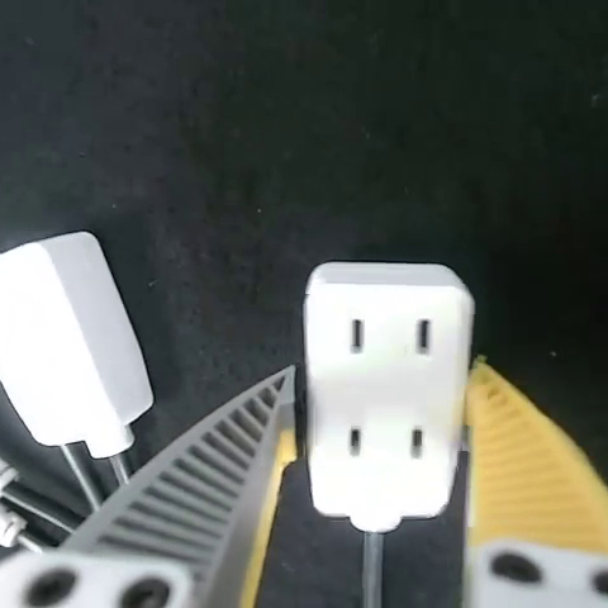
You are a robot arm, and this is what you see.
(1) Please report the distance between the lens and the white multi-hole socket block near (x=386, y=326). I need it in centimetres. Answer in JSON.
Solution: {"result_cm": 11.1}
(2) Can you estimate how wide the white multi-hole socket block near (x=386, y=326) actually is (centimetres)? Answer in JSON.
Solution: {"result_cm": 3.1}
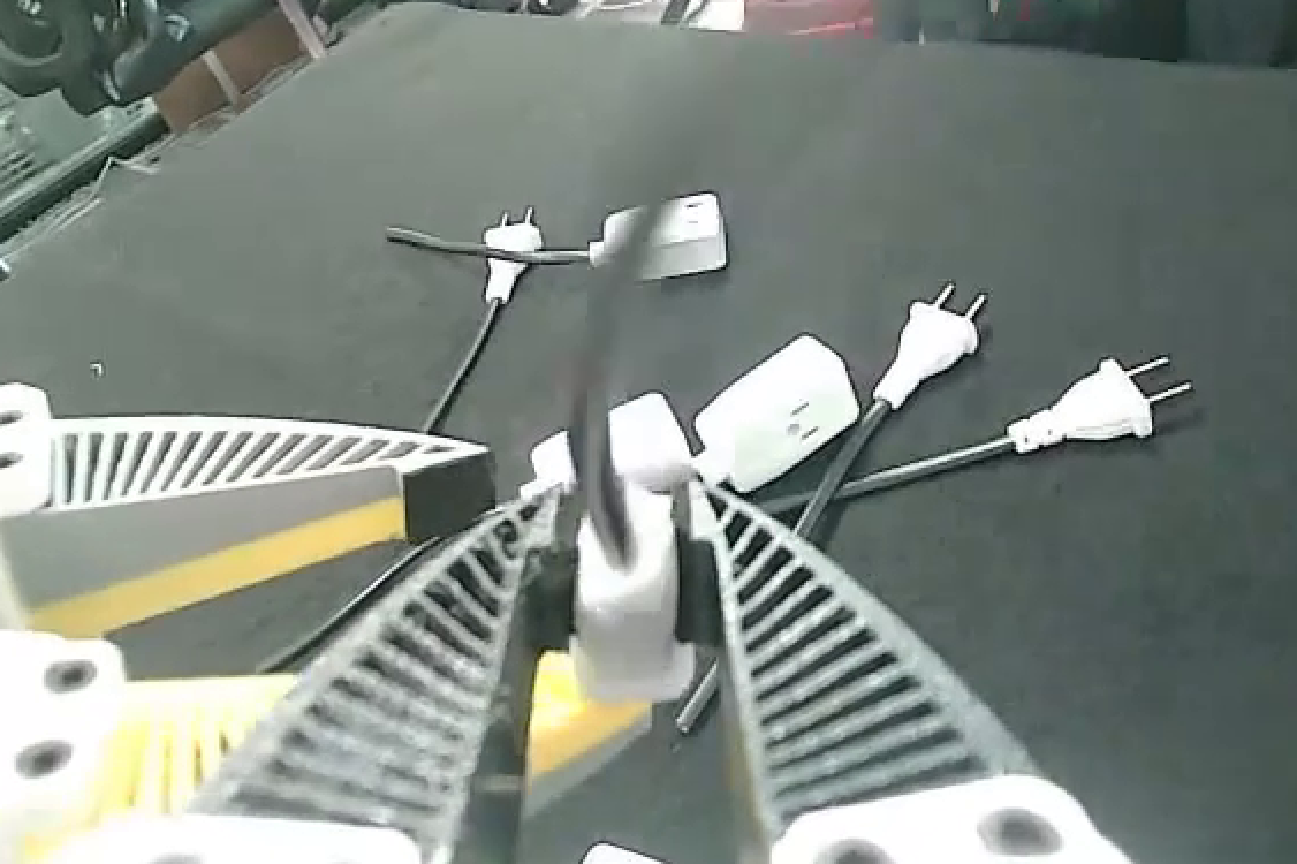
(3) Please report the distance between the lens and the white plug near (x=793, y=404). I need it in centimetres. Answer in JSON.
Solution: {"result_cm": 32.0}
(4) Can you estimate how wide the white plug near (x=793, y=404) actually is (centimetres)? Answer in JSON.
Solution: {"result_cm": 3.3}
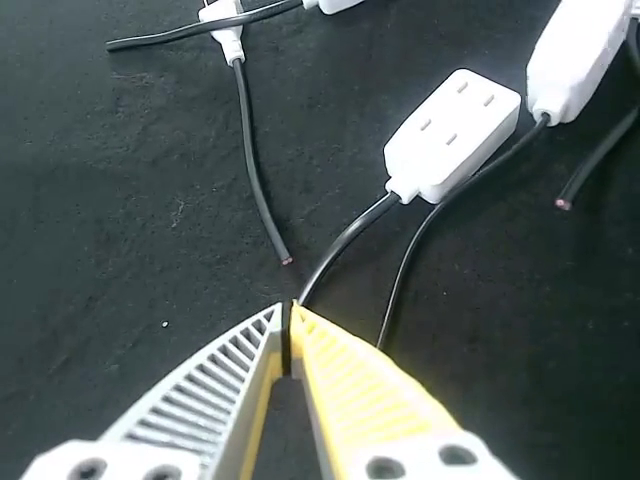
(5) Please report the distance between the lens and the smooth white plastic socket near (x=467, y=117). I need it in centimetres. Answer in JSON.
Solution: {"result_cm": 16.4}
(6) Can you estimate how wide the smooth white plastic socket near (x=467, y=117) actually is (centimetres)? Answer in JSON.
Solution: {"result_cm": 3.1}
